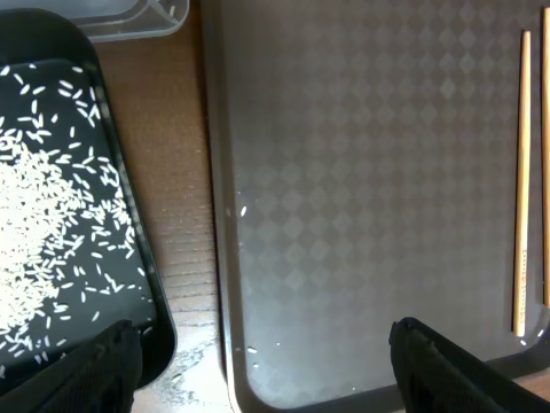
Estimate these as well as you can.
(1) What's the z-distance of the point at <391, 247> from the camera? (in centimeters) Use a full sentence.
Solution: Measured from the camera, the point at <391, 247> is 27.2 cm away.
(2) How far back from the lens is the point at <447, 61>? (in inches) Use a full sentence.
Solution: The distance from the camera to the point at <447, 61> is 10.7 in.
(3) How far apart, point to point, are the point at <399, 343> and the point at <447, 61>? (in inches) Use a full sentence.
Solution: A string stretched from the point at <399, 343> to the point at <447, 61> would measure 9.6 in.
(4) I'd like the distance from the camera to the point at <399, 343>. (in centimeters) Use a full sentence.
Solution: The camera is separated from the point at <399, 343> by 9.5 cm.
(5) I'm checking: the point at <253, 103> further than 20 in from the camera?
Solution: No
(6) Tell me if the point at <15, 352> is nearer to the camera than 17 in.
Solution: Yes
